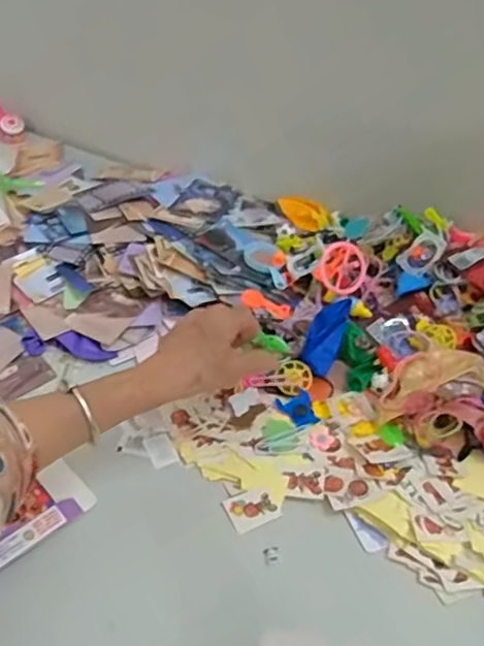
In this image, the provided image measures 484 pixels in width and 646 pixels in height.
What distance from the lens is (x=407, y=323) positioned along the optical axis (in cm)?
62.9

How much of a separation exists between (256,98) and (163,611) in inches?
21.26

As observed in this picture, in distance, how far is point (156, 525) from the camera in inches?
18.49

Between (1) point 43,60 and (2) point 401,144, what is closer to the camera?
(1) point 43,60

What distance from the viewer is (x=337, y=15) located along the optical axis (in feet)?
2.242

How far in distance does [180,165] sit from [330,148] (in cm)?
17.6

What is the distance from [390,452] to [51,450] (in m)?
0.285

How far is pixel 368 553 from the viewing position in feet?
1.534

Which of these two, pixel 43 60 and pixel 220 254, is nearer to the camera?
pixel 43 60

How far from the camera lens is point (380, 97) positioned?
2.454ft

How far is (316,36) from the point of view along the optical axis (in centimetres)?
69.1

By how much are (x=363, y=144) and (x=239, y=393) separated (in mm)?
371

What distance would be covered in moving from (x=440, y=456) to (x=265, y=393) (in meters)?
0.156

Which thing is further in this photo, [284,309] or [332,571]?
[284,309]

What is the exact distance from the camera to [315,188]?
79.2 cm

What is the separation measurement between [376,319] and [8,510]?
40.6 centimetres

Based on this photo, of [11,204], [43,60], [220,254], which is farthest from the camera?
[11,204]

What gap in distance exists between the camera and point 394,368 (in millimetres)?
578

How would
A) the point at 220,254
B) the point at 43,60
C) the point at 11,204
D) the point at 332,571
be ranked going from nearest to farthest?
the point at 332,571, the point at 43,60, the point at 220,254, the point at 11,204

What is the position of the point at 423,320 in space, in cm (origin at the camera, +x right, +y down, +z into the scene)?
(17.3, 0.5, 63.3)

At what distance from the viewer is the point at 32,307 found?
2.040ft

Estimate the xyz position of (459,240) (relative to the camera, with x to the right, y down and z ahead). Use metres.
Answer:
(0.217, -0.075, 0.680)

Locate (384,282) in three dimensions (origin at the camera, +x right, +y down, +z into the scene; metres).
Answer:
(0.143, -0.034, 0.672)
